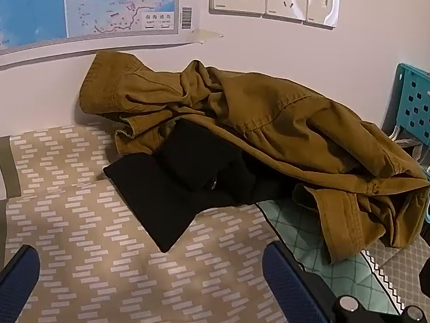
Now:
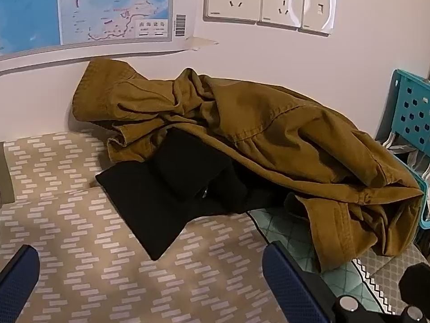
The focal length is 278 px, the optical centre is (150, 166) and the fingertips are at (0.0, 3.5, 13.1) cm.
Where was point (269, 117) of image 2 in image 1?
[277, 107]
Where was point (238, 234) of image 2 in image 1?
[247, 225]
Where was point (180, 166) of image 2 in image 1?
[189, 157]
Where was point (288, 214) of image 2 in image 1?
[297, 205]
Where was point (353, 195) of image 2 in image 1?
[361, 186]
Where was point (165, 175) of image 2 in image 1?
[174, 167]
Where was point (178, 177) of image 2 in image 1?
[187, 168]
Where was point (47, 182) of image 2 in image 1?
[54, 175]
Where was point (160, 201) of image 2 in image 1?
[169, 193]
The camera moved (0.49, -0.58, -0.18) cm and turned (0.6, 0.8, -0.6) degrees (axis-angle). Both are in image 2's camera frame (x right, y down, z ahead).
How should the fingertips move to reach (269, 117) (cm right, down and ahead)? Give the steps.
Same point in image 1: (277, 107)
Lens distortion: too large to triangulate
Depth by eye ≈ 25.3 cm
Right of the camera ≈ 11.7 cm
Down from the camera ≈ -4.8 cm
From the fingertips = (right, down, depth) - fingertips = (11.7, -4.8, 25.3) - (0.0, 3.5, 13.1) = (11.7, -8.3, 12.2) cm
Between the fingers? no
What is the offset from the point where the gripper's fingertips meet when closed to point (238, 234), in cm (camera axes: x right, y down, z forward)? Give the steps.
Same point in image 1: (247, 225)
Lens distortion: small
Without the rotation = (247, 225) rotated by (-0.6, -0.8, 0.6) degrees = (242, 229)
Disparity in y = 229 - 234 = -5 px, too small to triangulate
Depth by eye ≈ 27.6 cm
Right of the camera ≈ 9.2 cm
Down from the camera ≈ 7.2 cm
From the fingertips = (right, down, depth) - fingertips = (9.2, 7.2, 27.6) - (0.0, 3.5, 13.1) = (9.2, 3.7, 14.5) cm
Between the fingers? no
